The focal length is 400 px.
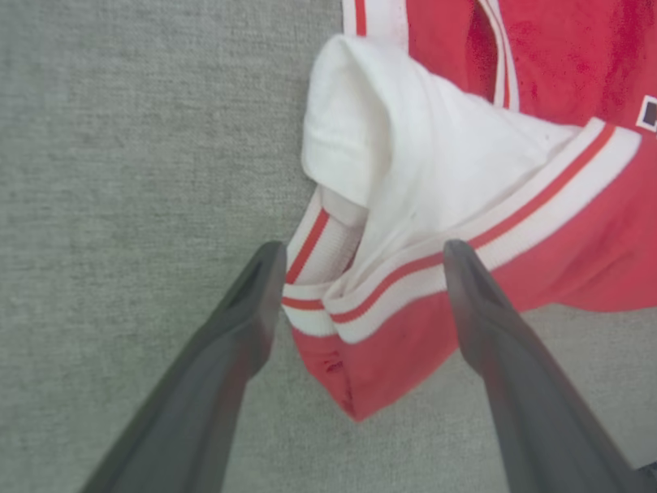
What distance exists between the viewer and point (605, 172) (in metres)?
0.113

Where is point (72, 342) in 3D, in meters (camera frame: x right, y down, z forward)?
(-0.073, 0.027, 0.124)

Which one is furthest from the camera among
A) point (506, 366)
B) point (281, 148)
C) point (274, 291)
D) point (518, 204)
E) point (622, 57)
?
point (622, 57)

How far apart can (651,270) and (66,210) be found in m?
0.218

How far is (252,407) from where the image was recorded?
0.452 ft

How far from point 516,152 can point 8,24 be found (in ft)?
0.500

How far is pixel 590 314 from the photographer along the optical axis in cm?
16.9

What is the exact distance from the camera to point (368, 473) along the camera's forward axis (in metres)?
0.152

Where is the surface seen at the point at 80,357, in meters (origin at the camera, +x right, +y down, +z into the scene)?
(-0.071, 0.032, 0.125)

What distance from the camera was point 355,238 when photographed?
13.3cm

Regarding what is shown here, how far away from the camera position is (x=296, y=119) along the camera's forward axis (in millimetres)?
134

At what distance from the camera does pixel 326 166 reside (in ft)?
0.403

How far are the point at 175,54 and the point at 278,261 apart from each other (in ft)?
0.255

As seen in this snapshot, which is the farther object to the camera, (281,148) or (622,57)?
(622,57)

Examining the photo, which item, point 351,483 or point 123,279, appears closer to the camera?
point 123,279

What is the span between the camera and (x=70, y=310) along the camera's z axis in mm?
123

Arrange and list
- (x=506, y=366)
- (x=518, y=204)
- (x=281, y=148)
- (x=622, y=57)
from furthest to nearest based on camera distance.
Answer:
1. (x=622, y=57)
2. (x=281, y=148)
3. (x=518, y=204)
4. (x=506, y=366)

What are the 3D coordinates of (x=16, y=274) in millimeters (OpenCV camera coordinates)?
(-86, 8, 120)

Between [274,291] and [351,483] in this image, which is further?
[351,483]

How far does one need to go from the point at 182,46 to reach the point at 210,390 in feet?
0.348

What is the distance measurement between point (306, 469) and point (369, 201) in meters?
0.098

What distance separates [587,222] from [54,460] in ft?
0.578

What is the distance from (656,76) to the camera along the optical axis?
157 mm
